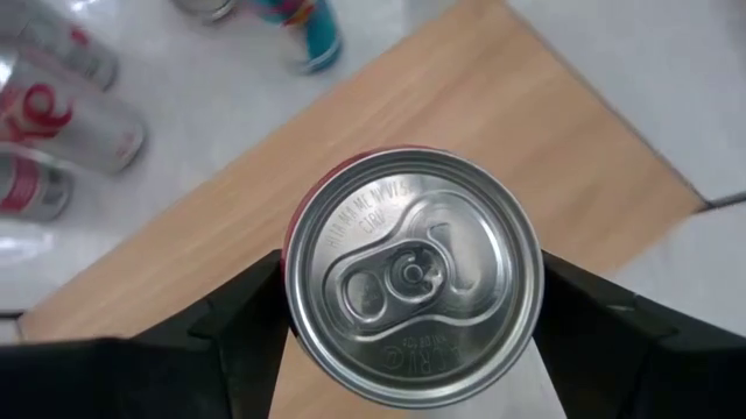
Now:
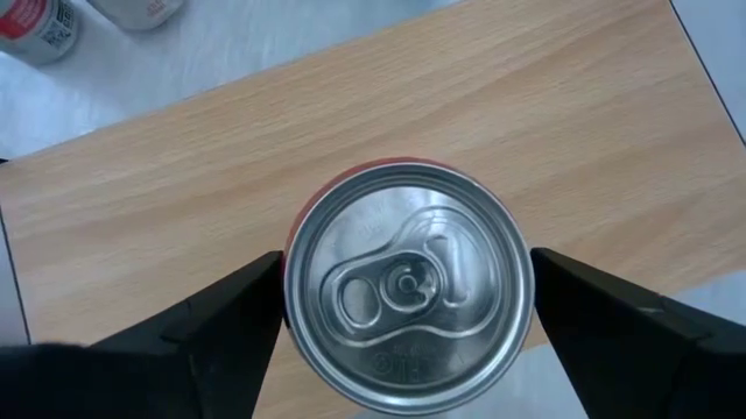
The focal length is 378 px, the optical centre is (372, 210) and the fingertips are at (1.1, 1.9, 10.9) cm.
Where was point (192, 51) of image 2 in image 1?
[159, 175]
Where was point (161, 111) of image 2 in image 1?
[145, 227]
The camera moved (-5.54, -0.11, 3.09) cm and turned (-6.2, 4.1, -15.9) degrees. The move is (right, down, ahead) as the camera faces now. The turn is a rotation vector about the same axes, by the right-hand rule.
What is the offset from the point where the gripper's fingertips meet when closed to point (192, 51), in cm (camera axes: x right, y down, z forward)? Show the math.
In image 1: (159, 175)
Lens distortion: small
Without the rotation = (159, 175) rotated by (6.2, -4.1, 15.9) degrees = (141, 66)
Shift in x = 141 - 192 = -51 px
Pixels from centre = 141 - 372 = -231 px
Depth = (focal length * move right - pixels from centre * move ahead) / shift = (378 * (-5.54) - (-231) * 3.09) / (-51) = (-2094.12 - (-713.79)) / (-51) = -1380.33 / (-51) = 27.1 cm
Right of the camera: about -13.1 cm
Down from the camera: about -11.5 cm
Offset = (right, down, depth) - fingertips = (-13.1, -11.5, 27.1) - (1.1, 1.9, 10.9) = (-14.2, -13.4, 16.2) cm
Would closing now pinch that exact spot? no
